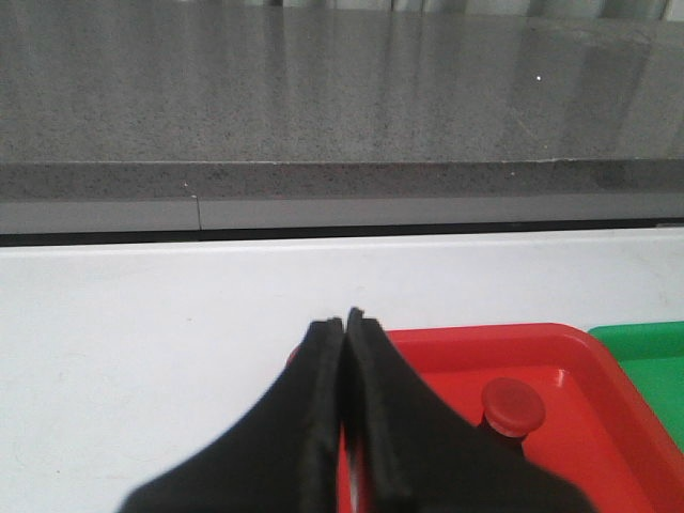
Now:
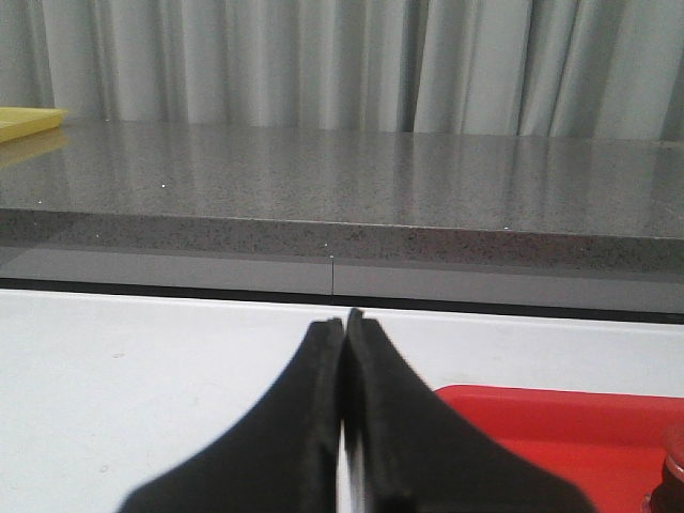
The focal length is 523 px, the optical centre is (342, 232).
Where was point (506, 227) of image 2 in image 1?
[369, 156]
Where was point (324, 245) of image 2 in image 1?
[183, 185]
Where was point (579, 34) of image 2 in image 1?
out of view
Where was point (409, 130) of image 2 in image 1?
[278, 4]
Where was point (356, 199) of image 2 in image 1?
[216, 123]
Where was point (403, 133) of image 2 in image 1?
[271, 8]
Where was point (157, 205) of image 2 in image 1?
out of view
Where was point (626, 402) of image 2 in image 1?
[463, 335]
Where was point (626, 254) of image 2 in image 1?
[477, 178]
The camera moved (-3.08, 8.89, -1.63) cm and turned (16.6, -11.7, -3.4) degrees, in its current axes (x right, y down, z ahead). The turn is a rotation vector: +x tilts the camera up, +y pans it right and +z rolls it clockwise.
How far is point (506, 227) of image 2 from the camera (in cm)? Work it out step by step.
Same point in image 1: (369, 156)
Lens distortion: small
Without the rotation = (369, 156) rotated by (-16.6, 11.7, 3.4) degrees = (480, 314)
Parallax in y = 314 - 227 = 87 px
Pixels from centre = 314 - 232 = 82 px
Depth = (focal length × move down - pixels from centre × move ahead) / parallax = (523 × 8.89 - 82 × (-1.63)) / 87 = (4649.47 - (-133.66)) / 87 = 4783.13 / 87 = 55.0 cm
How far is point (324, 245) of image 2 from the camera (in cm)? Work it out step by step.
Same point in image 1: (183, 185)
Lens distortion: small
Without the rotation = (183, 185) rotated by (-16.6, 11.7, 3.4) degrees = (292, 331)
Parallax in y = 331 - 245 = 86 px
Pixels from centre = 331 - 232 = 99 px
Depth = (focal length × move down - pixels from centre × move ahead) / parallax = (523 × 8.89 - 99 × (-1.63)) / 86 = (4649.47 - (-161.37)) / 86 = 4810.84 / 86 = 55.9 cm
